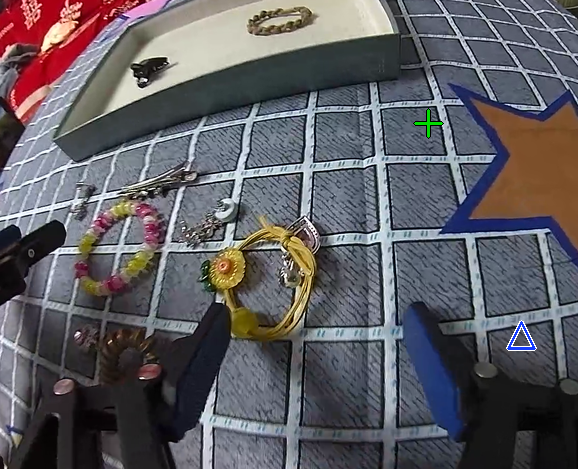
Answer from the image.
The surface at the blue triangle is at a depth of 10.1 centimeters.
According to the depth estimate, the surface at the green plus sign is 15.8 centimeters from the camera.
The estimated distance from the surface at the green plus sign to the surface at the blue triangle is 12.2 centimeters.
